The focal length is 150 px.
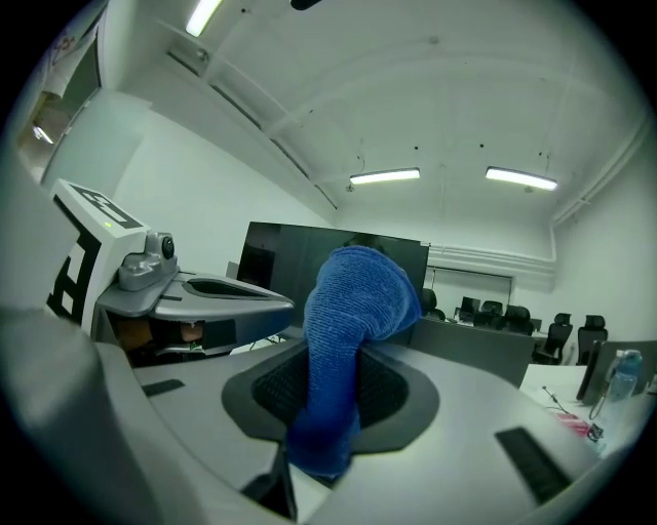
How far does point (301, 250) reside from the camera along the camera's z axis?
465mm

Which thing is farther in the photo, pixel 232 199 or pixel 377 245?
pixel 232 199

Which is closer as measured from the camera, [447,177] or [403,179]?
[447,177]

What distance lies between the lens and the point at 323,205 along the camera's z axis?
376.0 cm

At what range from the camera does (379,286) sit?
8.6 centimetres

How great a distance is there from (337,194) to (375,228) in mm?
1363

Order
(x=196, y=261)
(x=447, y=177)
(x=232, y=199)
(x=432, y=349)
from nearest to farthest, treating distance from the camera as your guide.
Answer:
(x=432, y=349)
(x=196, y=261)
(x=232, y=199)
(x=447, y=177)

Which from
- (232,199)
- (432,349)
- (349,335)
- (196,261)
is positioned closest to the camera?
(349,335)

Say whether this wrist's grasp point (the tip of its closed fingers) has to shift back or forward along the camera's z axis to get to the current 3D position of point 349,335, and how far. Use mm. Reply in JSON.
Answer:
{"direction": "back", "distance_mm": 25}

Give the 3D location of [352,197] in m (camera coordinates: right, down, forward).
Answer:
(0.533, -1.677, 3.788)

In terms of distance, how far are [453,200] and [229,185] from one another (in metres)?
3.99

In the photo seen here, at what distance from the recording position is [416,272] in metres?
0.36

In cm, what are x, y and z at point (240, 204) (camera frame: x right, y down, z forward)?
(-134.1, -85.5, 201.2)

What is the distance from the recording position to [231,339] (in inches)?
3.68

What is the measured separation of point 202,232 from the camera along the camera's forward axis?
162.0 cm

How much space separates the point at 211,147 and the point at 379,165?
2.77m

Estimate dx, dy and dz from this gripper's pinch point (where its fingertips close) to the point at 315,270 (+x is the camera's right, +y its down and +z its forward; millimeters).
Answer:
(-40, -31, 340)

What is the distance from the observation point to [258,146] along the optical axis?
210.7 centimetres

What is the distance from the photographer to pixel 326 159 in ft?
9.09

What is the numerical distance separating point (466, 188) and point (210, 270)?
14.757 ft

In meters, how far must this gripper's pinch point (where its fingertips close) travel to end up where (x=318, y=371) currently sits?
0.03

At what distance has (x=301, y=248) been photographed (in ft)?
1.52

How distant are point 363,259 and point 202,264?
2293 mm

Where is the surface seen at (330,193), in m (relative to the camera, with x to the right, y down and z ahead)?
(-0.048, -1.812, 3.845)

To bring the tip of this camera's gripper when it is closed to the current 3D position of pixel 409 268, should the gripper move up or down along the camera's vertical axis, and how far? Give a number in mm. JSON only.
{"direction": "up", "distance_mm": 39}

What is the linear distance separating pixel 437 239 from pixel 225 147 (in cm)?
396.2

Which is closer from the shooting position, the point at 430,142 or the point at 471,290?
the point at 430,142
